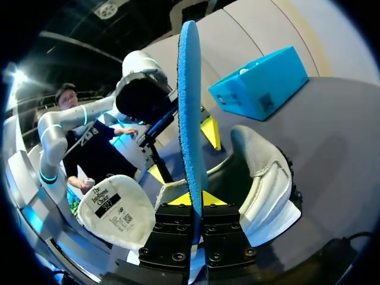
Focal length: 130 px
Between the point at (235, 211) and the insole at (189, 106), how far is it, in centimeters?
My estimate is 7.3 cm.
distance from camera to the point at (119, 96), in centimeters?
13.2 cm from the camera.
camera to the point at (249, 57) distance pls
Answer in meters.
1.403 m from the camera.
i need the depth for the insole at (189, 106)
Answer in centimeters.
It's roughly 6.9 cm from the lens.
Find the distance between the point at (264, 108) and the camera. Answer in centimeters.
Its depth is about 29.1 cm.
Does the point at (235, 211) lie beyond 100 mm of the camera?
no
